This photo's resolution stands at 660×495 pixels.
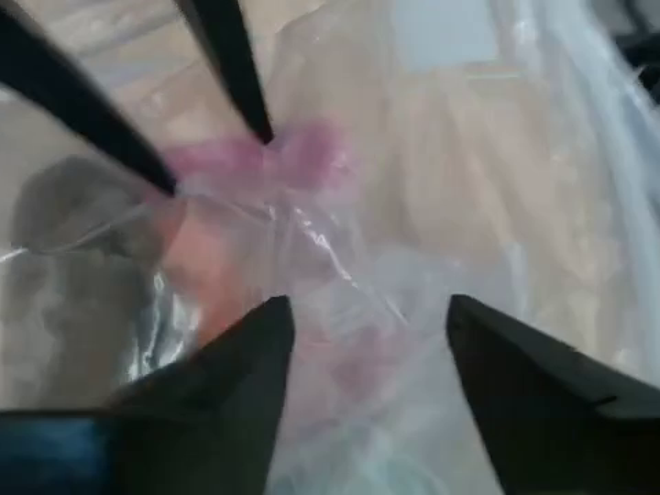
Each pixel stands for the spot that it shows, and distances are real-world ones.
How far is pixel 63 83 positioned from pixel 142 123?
161 millimetres

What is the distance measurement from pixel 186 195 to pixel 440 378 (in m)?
0.160

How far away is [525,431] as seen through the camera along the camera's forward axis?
0.072 metres

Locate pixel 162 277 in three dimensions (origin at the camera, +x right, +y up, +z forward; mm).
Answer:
(-83, -15, 220)

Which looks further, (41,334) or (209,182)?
(209,182)

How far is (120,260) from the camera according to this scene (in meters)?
0.223

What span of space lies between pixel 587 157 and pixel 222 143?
0.219 meters

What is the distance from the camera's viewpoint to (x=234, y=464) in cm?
6.3

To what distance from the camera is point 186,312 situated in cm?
21.2

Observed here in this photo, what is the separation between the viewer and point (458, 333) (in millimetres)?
98

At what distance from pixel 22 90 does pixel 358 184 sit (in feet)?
0.559

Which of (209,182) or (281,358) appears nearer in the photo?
(281,358)

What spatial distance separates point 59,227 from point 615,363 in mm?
288

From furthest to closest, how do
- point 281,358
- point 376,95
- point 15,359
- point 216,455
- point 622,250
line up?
point 376,95
point 622,250
point 15,359
point 281,358
point 216,455

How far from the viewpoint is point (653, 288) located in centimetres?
23.2

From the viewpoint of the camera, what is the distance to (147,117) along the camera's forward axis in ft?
0.857

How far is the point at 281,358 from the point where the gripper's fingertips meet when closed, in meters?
0.029

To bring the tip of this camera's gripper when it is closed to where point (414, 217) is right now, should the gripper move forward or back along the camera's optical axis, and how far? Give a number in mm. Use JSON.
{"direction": "forward", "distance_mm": 133}

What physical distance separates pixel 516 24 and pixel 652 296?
0.207 meters

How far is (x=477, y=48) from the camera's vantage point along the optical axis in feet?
0.991

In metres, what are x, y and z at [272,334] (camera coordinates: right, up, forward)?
(-0.011, -0.016, 0.083)

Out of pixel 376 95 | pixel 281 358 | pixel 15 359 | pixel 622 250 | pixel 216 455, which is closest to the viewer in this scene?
pixel 216 455

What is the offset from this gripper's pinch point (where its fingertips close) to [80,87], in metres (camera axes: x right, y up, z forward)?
(-0.073, 0.058, 0.001)

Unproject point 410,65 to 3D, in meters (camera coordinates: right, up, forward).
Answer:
(0.053, 0.120, 0.292)

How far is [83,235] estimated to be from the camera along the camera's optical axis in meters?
0.229

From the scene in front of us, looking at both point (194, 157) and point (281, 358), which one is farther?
point (194, 157)

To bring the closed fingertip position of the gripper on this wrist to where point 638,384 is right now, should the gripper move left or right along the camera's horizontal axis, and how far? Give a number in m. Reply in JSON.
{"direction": "right", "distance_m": 0.035}
